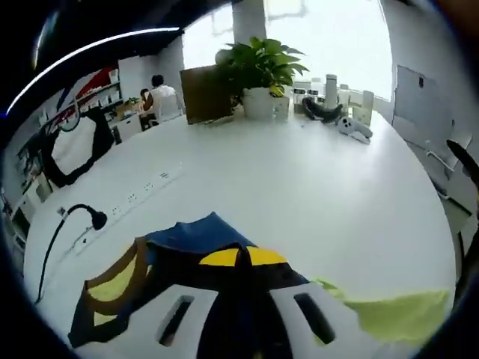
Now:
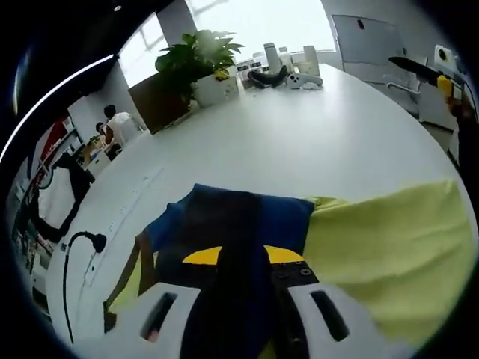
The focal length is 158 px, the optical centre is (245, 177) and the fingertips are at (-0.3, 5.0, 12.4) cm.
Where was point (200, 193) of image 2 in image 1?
[213, 224]
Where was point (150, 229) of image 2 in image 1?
[151, 239]
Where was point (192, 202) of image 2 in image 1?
[201, 230]
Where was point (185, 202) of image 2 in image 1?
[194, 227]
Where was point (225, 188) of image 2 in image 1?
[237, 228]
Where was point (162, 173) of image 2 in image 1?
[183, 178]
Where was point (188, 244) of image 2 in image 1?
[185, 270]
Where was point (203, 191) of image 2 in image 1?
[215, 223]
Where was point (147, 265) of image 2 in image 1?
[139, 272]
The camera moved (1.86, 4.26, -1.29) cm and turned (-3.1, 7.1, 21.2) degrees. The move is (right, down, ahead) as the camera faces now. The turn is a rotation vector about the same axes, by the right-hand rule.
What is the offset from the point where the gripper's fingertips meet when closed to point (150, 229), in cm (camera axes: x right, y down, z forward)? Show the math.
In image 1: (151, 239)
Lens distortion: too large to triangulate
Estimated depth: about 16.6 cm
Right of the camera: about -12.0 cm
Down from the camera: about 6.6 cm
Offset = (right, down, depth) - fingertips = (-12.0, 6.6, 16.6) - (-0.3, 5.0, 12.4) = (-11.7, 1.6, 4.2) cm
Is that point where the fingertips would close? no
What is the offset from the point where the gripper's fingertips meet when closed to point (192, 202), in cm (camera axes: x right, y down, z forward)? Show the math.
In image 1: (201, 230)
Lens distortion: too large to triangulate
Estimated depth: about 18.2 cm
Right of the camera: about -6.3 cm
Down from the camera: about 3.0 cm
Offset = (right, down, depth) - fingertips = (-6.3, 3.0, 18.2) - (-0.3, 5.0, 12.4) = (-6.0, -2.0, 5.8) cm
Is that point where the fingertips would close? no
